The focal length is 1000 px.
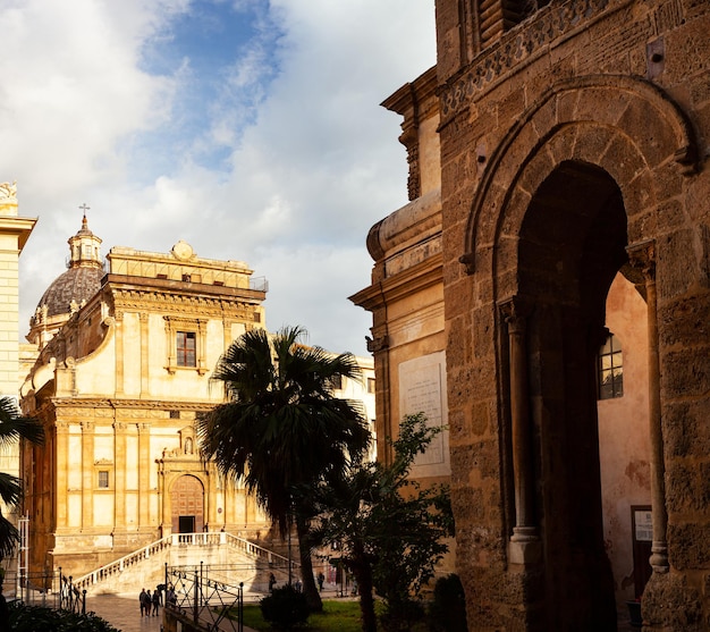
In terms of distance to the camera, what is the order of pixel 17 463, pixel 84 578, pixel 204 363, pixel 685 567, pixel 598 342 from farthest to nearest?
1. pixel 204 363
2. pixel 84 578
3. pixel 17 463
4. pixel 598 342
5. pixel 685 567

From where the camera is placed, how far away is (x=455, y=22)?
11.9m

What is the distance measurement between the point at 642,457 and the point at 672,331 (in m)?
7.53

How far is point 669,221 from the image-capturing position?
8.32m

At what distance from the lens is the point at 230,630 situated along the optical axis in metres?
17.4

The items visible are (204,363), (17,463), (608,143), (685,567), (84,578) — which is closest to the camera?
(685,567)

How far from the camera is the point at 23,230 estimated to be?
111 ft

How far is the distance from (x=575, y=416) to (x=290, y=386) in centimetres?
1109

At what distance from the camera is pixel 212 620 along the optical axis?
1856 centimetres

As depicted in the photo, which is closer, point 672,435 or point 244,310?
point 672,435

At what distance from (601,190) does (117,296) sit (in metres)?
37.8

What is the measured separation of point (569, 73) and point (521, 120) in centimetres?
81

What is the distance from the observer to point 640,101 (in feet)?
29.0

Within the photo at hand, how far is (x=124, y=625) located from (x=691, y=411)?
24004mm

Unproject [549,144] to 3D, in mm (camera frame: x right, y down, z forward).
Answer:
(1978, -1742, 10141)

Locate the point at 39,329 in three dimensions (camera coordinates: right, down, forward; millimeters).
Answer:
(-24792, 1068, 78250)

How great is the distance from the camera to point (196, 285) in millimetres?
47312

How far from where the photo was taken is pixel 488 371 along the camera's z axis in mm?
10688

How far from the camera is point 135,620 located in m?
30.1

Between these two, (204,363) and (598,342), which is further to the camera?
(204,363)

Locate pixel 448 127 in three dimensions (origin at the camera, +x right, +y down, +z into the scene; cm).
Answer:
(111, -223, 1181)

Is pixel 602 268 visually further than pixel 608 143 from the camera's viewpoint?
Yes

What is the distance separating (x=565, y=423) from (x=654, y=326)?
2.34 m
